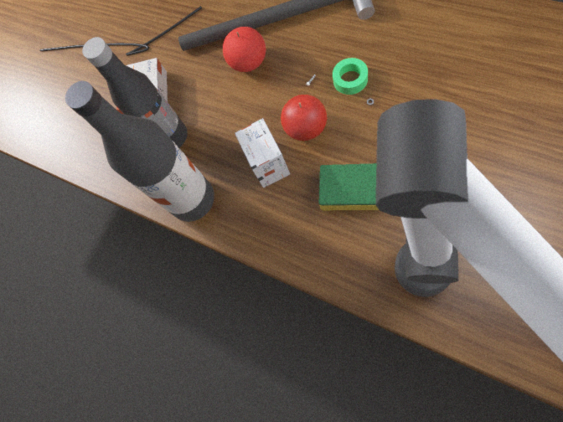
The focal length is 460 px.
[request] What's the camera's distance to the box at column 262, row 152?
[reply] approximately 0.635 m
[request] How far is the spot at column 262, row 121 located from the spot at column 145, row 66?
[reply] approximately 0.259 m
[request] Give the depth of the spot at column 145, row 66 relative to the camera.
[reply] approximately 0.762 m
[request] Which is the more distant of the spot at column 75, row 209 and the bottle at column 144, row 156?
[reply] the spot at column 75, row 209
[request] Which is nearer in depth, the spot at column 33, row 378 or the spot at column 262, row 121?
[reply] the spot at column 262, row 121
[request] Between the spot at column 400, row 268 and the spot at column 246, row 20, how much farther out is the latter?
[reply] approximately 0.181 m
[request] What's the camera's distance to the spot at column 463, row 310?
[reply] approximately 0.595 m
[request] Distance of the box at column 262, row 152 relative to the bottle at column 144, row 156?
[reply] approximately 0.177 m
